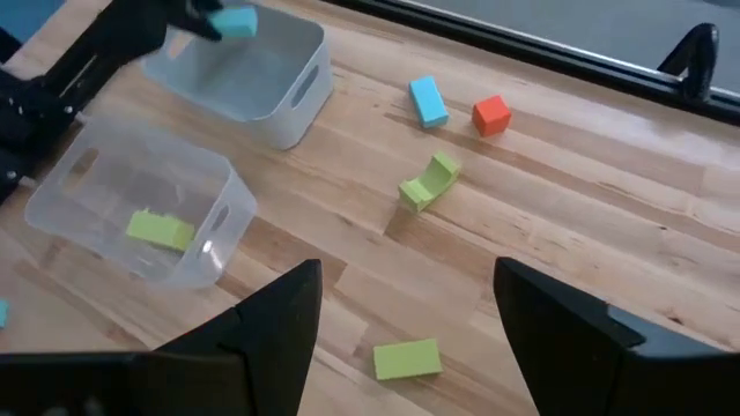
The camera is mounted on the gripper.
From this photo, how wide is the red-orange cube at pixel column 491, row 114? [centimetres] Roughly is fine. 4 centimeters
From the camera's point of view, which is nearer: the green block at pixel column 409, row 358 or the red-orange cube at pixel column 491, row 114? The green block
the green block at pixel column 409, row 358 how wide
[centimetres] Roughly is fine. 3 centimeters
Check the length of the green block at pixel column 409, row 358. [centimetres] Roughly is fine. 6 centimeters
